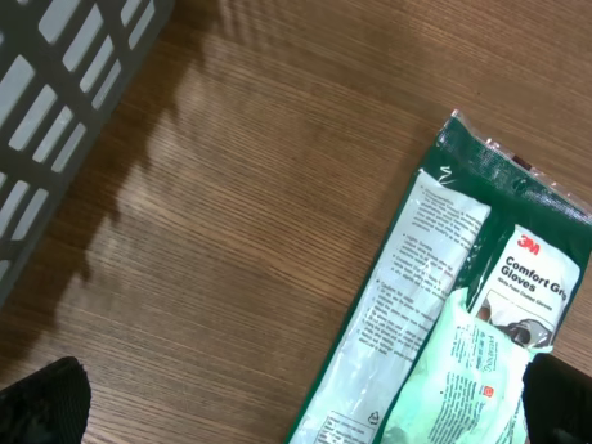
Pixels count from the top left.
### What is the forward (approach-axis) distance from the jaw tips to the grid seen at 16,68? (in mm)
~73 millimeters

